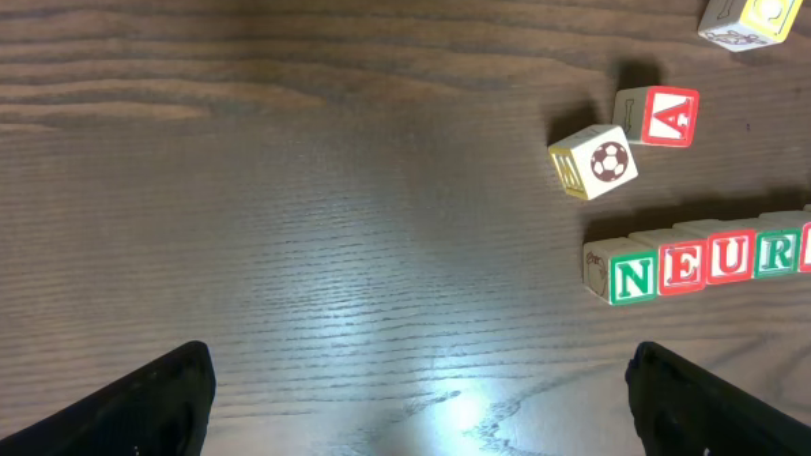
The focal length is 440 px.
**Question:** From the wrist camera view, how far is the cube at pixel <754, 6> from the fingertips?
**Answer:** I estimate 26.1 centimeters.

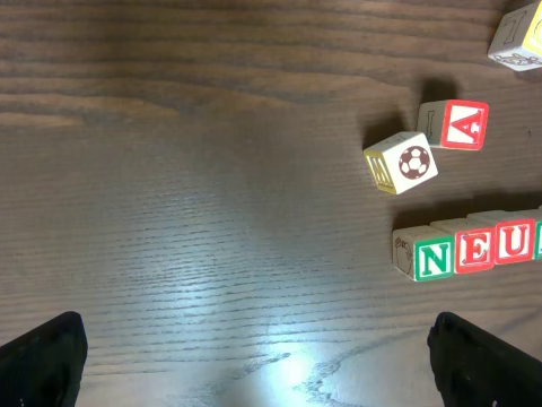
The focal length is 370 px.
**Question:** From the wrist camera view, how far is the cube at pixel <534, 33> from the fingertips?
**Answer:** I estimate 26.1 centimeters.

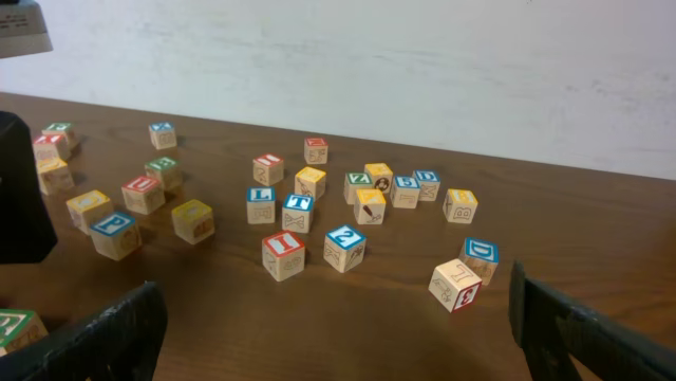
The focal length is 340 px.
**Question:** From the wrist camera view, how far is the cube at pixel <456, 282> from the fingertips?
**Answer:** I estimate 23.4 centimeters.

